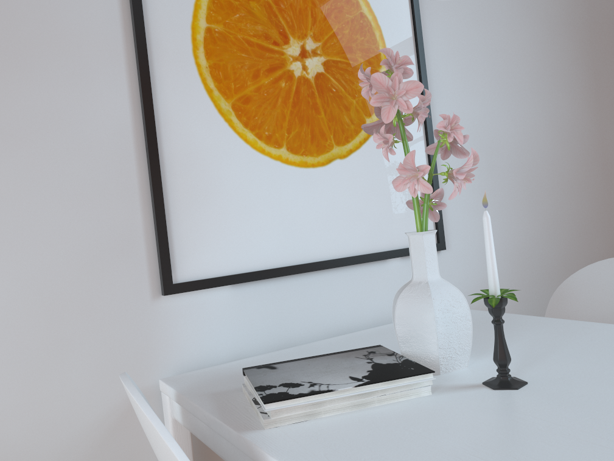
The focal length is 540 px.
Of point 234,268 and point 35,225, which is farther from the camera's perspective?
point 234,268

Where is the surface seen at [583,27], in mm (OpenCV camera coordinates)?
(976, -717, 1931)

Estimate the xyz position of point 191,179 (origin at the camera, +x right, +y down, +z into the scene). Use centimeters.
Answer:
(-25, -11, 114)

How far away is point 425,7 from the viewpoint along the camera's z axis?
1538mm

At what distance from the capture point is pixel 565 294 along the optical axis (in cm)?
154

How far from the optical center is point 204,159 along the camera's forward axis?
45.7 inches

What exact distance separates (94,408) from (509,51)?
1546 millimetres

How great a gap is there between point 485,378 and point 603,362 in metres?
0.20

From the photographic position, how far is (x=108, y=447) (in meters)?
1.04

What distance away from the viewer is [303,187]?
1287 millimetres

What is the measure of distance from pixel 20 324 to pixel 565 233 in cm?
163

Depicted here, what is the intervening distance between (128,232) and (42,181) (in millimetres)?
185

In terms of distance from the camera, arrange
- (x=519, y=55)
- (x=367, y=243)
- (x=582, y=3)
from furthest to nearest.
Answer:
(x=582, y=3) → (x=519, y=55) → (x=367, y=243)

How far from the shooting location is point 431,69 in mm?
1540

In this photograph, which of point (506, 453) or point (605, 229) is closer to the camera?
point (506, 453)

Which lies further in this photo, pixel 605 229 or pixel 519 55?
pixel 605 229

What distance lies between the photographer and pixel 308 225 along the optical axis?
4.23ft

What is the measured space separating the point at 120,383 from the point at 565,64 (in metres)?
1.73

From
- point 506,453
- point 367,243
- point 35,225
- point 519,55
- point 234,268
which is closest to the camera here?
point 506,453

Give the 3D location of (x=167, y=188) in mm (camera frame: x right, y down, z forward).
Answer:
(-291, -88, 1115)

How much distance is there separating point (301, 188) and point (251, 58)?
0.32 metres

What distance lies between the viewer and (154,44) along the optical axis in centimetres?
111

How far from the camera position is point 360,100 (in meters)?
1.39
